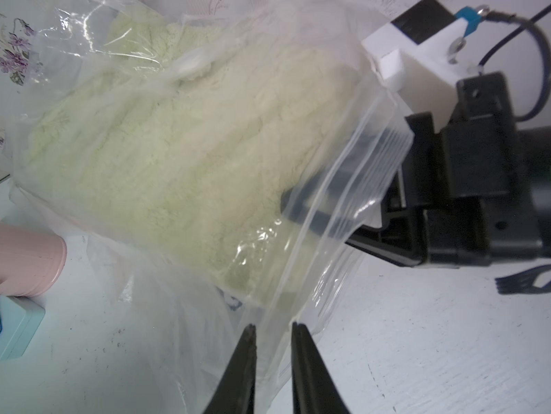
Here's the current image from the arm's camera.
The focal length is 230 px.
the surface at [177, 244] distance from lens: 184 mm
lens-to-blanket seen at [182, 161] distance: 200 mm
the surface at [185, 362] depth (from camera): 272 mm
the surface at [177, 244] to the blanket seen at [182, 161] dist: 67 mm
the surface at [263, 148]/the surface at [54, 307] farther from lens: the surface at [54, 307]
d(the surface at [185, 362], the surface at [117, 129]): 249 mm
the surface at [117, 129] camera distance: 228 mm
